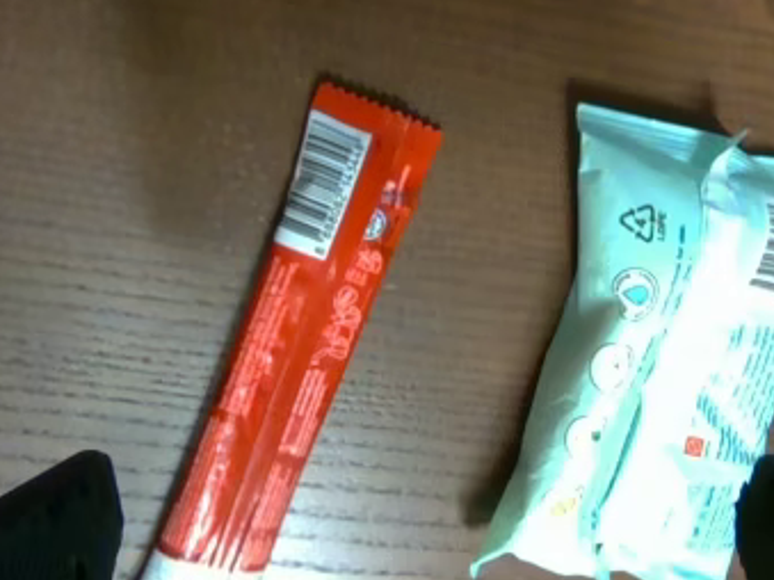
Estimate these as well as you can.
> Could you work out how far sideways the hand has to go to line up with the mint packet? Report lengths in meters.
right 0.064
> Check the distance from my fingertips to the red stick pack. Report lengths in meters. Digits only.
0.095
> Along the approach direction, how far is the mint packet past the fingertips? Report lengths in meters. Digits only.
0.086
